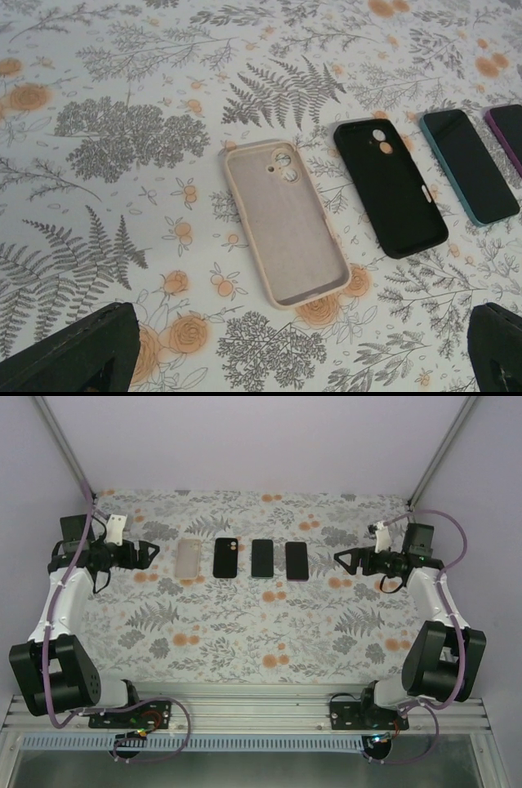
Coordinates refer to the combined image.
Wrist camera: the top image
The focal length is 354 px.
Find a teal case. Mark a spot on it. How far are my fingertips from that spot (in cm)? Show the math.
Where the fingertips would meet: at (304, 322), depth: about 9.5 cm
Teal case: at (468, 166), depth: about 40.8 cm
Forward = object depth - fingertip depth = 40.8 - 9.5 = 31.3 cm
Right of the fingertips: about 19.6 cm
Down from the fingertips: about -6.8 cm
Straight-line distance = sqrt(forward^2 + right^2 + down^2) = sqrt(31.3^2 + 19.6^2 + (-6.8)^2) = 37.6 cm
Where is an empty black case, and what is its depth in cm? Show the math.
Pixel: (391, 186)
Edges: (362, 121), (420, 250)
Size in the image = sqrt((420 - 362)^2 + (250 - 121)^2) = 141 px
Physical size: about 15.2 cm
Distance = focal length * physical size / size in the image = 354 * 15.2 / 141 = 38.2 cm
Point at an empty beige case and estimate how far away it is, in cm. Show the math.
Pixel: (285, 221)
Edges: (259, 142), (315, 300)
Size in the image = sqrt((315 - 259)^2 + (300 - 142)^2) = 168 px
Physical size: about 15.6 cm
Distance = focal length * physical size / size in the image = 354 * 15.6 / 168 = 32.9 cm
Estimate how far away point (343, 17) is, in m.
0.48
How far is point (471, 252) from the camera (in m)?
0.37
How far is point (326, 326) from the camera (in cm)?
29.3
